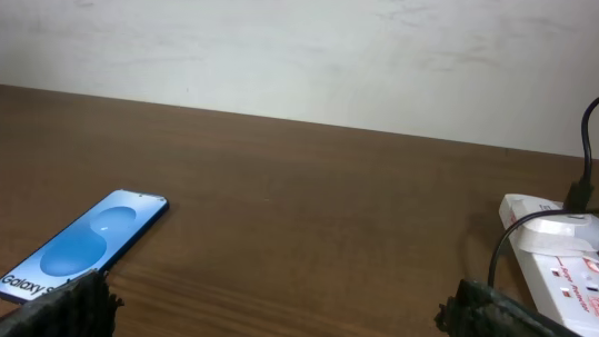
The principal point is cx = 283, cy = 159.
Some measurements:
Question: I'm trying to figure out where the phone is compared to the tips of the gripper fingers. Can you give me x, y, z in cm? The axes follow the camera: x right, y down, z forward.
Answer: (-18.5, 4.9, 24.0)

Question: Find the displacement vector from the gripper fingertips to the white elongated power strip, in cm, with components along the camera axes, x right, y down, z forward.
Answer: (23.2, 7.2, 18.5)

